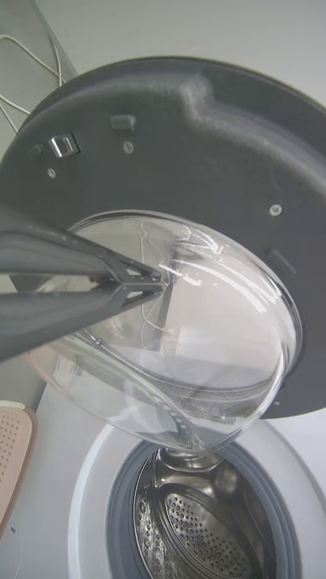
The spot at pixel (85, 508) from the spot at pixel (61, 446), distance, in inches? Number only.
5.4
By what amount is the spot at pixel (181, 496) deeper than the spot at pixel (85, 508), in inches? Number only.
10.3
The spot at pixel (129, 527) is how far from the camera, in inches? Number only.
16.6
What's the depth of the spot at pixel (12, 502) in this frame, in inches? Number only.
16.1
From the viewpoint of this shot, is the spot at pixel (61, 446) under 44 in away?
yes
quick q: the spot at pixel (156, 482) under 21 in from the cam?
no
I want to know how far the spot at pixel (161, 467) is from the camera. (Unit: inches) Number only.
30.1
